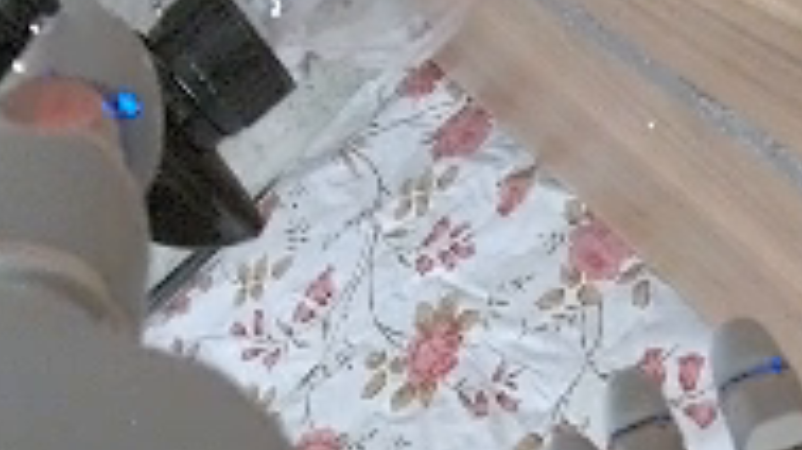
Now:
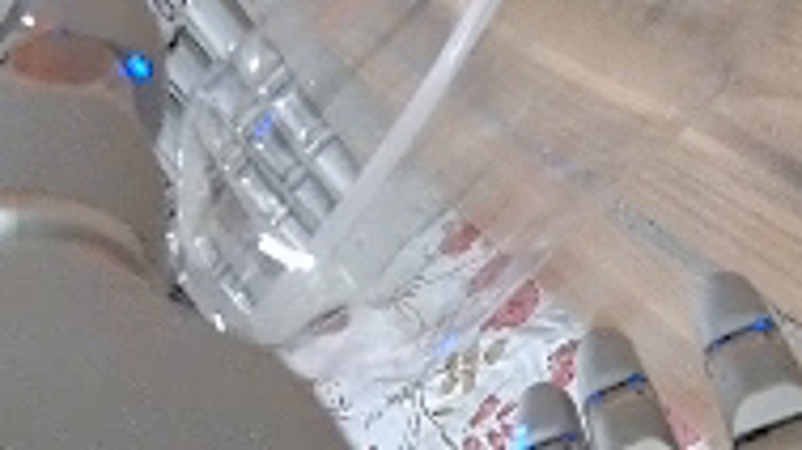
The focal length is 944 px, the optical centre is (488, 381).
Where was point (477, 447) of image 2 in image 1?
[430, 265]
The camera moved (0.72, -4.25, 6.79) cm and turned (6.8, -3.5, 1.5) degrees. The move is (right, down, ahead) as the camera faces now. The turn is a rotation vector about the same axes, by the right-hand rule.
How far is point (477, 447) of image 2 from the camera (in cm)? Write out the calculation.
Match in image 1: (430, 265)
Lens distortion: small, but non-square pixels can throw off triangulation
Depth by eye ≈ 76.2 cm
